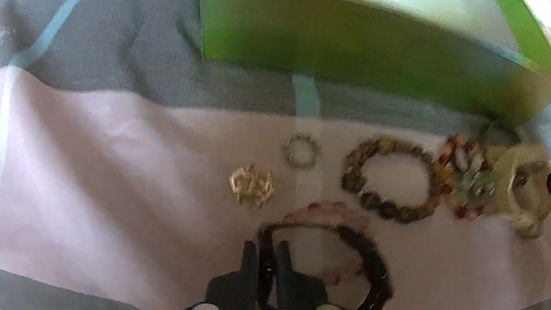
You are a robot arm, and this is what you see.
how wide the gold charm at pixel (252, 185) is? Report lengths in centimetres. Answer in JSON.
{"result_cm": 2.2}
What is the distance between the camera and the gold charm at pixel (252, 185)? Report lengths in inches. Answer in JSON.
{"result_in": 6.3}
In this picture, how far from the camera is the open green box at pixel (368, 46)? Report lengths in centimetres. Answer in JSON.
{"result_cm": 17.1}
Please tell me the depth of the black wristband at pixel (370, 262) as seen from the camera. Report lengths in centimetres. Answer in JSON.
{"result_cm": 16.1}
